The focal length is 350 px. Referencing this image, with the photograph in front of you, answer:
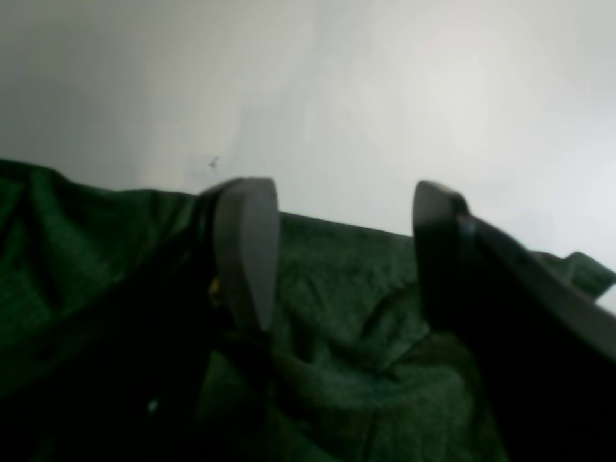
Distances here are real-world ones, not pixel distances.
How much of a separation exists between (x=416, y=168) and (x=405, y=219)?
3.0 cm

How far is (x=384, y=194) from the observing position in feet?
0.625

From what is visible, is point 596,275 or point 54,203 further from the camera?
point 54,203

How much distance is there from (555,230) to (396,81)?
0.121 metres

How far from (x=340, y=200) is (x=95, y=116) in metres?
0.168

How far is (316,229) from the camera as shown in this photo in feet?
0.616

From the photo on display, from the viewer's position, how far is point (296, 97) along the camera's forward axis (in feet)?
0.704

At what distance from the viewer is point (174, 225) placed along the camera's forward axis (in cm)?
20.7

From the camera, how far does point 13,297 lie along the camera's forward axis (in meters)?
0.199

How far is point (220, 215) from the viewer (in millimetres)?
85

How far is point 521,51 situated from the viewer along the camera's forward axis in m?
0.192

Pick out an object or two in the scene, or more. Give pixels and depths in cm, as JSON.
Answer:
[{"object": "t-shirt", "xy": [344, 359], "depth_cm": 16.7}]

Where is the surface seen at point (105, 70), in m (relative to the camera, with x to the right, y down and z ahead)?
(-0.132, -0.106, 0.246)

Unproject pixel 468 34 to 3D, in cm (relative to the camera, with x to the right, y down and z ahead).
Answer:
(9.7, -11.8, 20.2)

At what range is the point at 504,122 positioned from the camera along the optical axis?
0.606 feet

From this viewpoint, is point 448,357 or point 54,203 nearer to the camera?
point 448,357

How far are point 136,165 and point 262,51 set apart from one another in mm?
105
